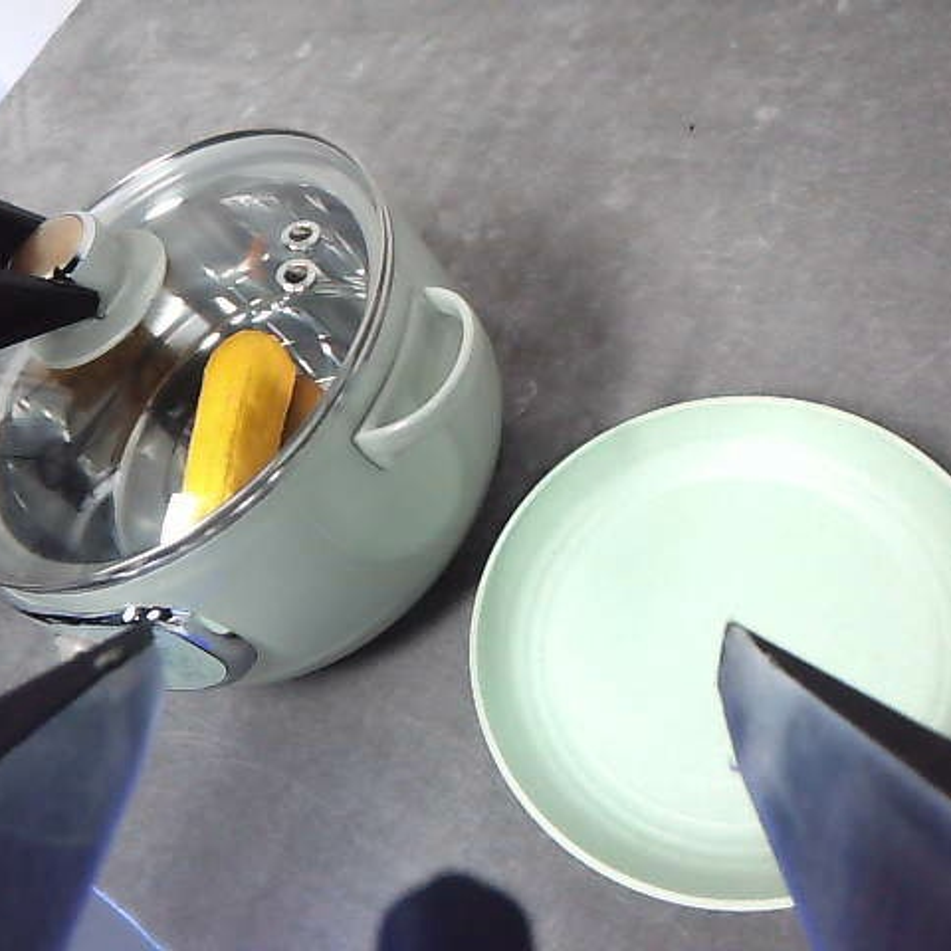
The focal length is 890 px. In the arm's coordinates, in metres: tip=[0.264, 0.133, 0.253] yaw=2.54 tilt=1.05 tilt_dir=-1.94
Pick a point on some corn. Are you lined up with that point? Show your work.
Corn: pixel (238, 417)
Spot straight below the gripper: (697, 929)
Error right in the image: about -0.162 m
Error up in the image: about 0.211 m
Image right, in the arm's axes = (cos(yaw), sin(yaw)) = (cos(2.54), sin(2.54)) = (-0.824, 0.566)
Image up, in the arm's axes = (-sin(yaw), cos(yaw)) = (-0.566, -0.824)
Move = error right * image right + error up * image up = -0.162 * (-0.824, 0.566) + 0.211 * (-0.566, -0.824) = (0.014, -0.266) m
New position = tip + move = (0.264, 0.133) + (0.014, -0.266) = (0.278, -0.133) m
Distance to move = sqrt(0.014^2 + (-0.266)^2) = 0.266 m
Lined up (within 0.02 m)? 0.266 >= 0.02, so no
